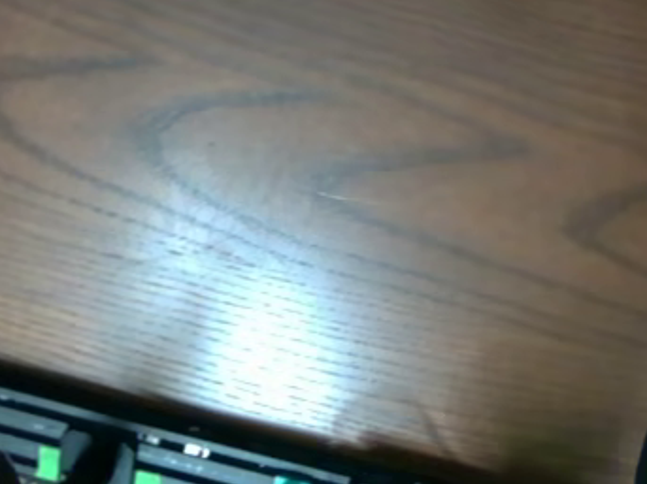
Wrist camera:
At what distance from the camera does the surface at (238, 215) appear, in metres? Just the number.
0.334

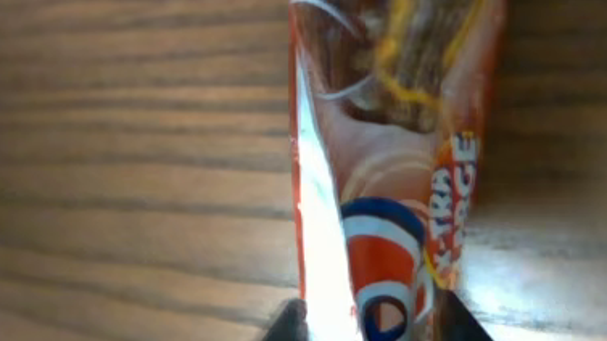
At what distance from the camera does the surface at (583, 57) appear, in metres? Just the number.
0.096

